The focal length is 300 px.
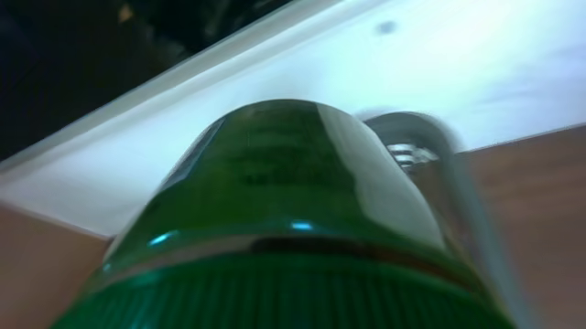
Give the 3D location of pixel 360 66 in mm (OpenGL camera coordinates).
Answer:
(100, 139, -423)

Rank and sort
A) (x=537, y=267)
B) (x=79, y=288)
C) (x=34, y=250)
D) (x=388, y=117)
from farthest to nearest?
(x=79, y=288), (x=34, y=250), (x=537, y=267), (x=388, y=117)

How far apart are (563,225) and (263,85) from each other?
50.8 cm

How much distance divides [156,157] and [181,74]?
0.768 feet

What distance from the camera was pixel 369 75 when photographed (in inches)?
17.06

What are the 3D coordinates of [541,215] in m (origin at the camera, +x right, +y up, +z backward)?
(0.401, -0.083, -0.469)

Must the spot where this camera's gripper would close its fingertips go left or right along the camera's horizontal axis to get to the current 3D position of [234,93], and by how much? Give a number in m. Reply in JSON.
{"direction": "left", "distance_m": 0.089}

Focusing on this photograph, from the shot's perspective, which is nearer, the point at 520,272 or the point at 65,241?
the point at 520,272

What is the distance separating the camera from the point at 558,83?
42.8 centimetres

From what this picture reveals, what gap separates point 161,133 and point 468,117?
0.551 meters

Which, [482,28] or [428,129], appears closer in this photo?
[428,129]

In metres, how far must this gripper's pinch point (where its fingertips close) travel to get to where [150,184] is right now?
0.717

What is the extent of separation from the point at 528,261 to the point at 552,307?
63 mm

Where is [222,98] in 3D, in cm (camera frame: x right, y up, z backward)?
(-11.0, 10.7, -48.6)

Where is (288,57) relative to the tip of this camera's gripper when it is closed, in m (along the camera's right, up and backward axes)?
(-0.002, 0.185, -0.322)

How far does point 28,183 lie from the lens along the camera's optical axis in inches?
29.11

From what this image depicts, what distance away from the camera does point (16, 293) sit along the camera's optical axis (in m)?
0.786

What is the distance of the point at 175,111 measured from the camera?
51.5 centimetres

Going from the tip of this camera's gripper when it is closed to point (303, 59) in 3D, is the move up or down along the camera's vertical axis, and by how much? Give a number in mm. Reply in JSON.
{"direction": "up", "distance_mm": 182}

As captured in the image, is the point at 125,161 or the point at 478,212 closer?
the point at 478,212

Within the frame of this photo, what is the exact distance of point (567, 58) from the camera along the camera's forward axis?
0.394 m

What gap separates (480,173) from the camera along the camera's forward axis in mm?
546

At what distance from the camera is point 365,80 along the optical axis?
1.452 ft

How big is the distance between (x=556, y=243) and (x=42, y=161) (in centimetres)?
98.5

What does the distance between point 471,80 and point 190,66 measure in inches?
16.66

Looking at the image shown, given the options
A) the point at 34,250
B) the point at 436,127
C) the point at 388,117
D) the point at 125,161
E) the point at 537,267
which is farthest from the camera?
the point at 34,250

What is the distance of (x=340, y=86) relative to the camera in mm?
454
